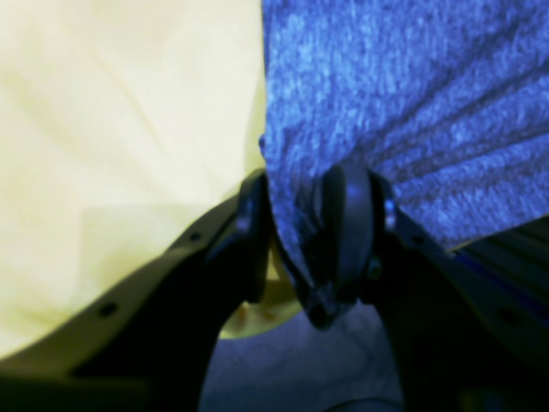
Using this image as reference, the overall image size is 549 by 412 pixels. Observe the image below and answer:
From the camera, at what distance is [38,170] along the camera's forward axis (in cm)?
11.5

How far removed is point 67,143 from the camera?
0.373ft

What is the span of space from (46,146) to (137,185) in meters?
0.029

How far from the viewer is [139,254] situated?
0.127 metres

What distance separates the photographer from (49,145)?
11.3 centimetres

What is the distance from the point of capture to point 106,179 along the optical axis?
119 mm

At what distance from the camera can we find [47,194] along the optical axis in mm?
118

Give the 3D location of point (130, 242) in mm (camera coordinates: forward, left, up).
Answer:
(126, 54, -14)

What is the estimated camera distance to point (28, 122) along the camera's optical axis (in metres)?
0.109

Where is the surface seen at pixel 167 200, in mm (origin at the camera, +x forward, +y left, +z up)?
(122, 40, 2)

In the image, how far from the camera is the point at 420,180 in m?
0.118

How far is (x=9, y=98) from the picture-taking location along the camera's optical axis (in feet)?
0.346

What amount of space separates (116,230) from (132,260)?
13 millimetres

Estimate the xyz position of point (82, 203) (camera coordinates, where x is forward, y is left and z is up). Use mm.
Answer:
(121, 68, 1)

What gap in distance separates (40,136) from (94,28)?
0.039 meters
